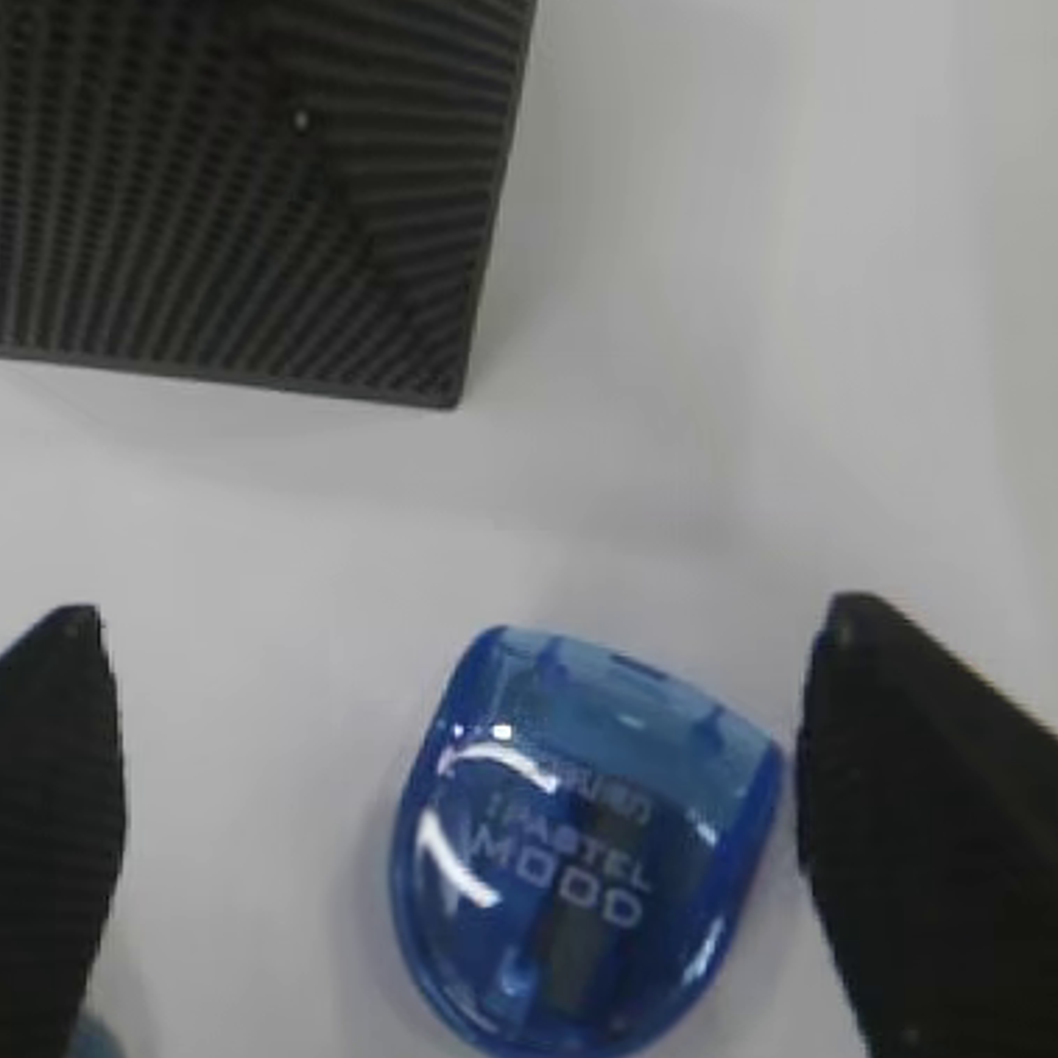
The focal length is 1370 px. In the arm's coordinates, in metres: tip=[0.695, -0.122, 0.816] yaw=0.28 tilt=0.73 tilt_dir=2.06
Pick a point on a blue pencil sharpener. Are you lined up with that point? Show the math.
Blue pencil sharpener: pixel (590, 880)
Going straight down, the gripper lands at: (496, 662)
Error right in the image ≈ 0.009 m
Error up in the image ≈ -0.021 m
Image right, in the arm's axes = (cos(yaw), sin(yaw)) = (cos(0.28), sin(0.28)) = (0.961, 0.276)
Image up, in the arm's axes = (-sin(yaw), cos(yaw)) = (-0.276, 0.961)
Move = error right * image right + error up * image up = 0.009 * (0.961, 0.276) + (-0.021) * (-0.276, 0.961) = (0.014, -0.018) m
Goal = tip + move = (0.695, -0.122) + (0.014, -0.018) = (0.709, -0.140) m
Distance to move = sqrt(0.014^2 + (-0.018)^2) = 0.023 m
Lined up (within 0.02 m)? 0.023 >= 0.02, so no
